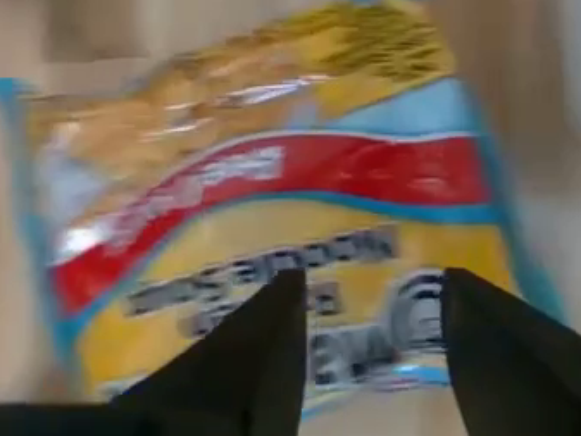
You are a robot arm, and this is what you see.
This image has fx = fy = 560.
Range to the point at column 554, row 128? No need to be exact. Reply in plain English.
6in.
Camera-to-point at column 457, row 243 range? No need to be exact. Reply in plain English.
It's roughly 5in from the lens.
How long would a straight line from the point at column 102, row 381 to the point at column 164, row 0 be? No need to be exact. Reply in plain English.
That's roughly 5in.
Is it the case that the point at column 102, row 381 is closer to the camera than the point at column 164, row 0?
yes
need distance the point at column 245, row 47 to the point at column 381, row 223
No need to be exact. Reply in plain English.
Around 2in, point to point.
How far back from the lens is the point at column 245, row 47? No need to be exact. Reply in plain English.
Maybe 5in.
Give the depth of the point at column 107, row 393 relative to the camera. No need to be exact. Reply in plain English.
It's about 6in away.
